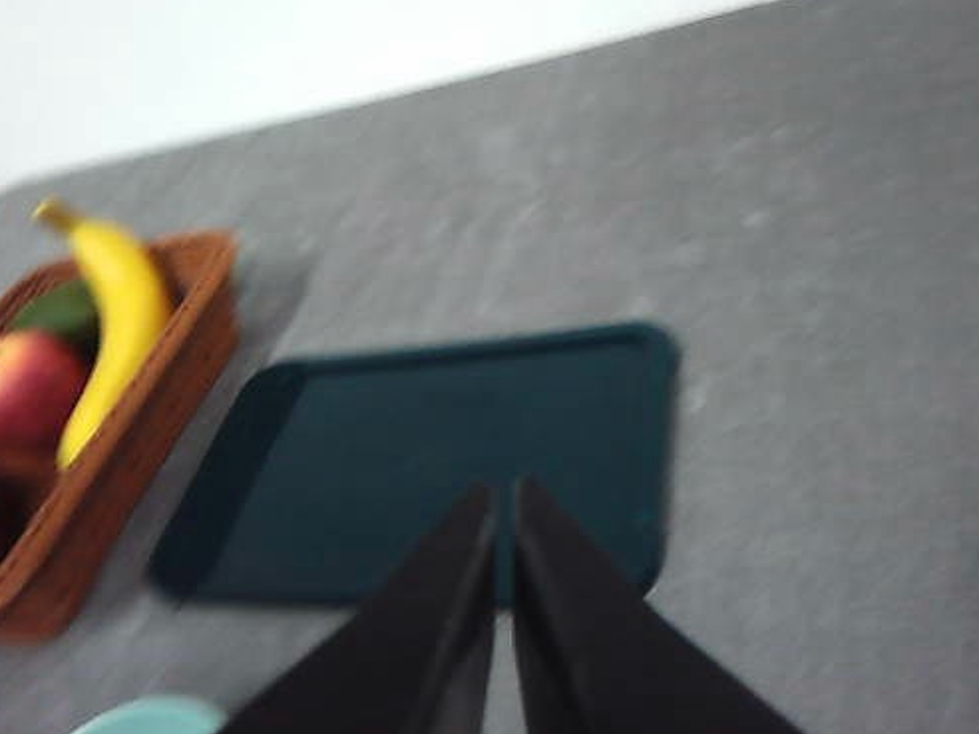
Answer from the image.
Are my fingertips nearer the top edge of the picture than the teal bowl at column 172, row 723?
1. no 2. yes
2
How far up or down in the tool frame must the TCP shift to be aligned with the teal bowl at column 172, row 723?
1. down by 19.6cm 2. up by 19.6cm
1
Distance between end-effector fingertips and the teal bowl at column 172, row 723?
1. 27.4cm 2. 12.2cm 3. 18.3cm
1
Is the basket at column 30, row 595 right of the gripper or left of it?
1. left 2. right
1
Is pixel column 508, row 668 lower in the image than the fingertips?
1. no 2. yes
2
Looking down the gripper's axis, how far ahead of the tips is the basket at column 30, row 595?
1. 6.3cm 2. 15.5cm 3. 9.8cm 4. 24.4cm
4
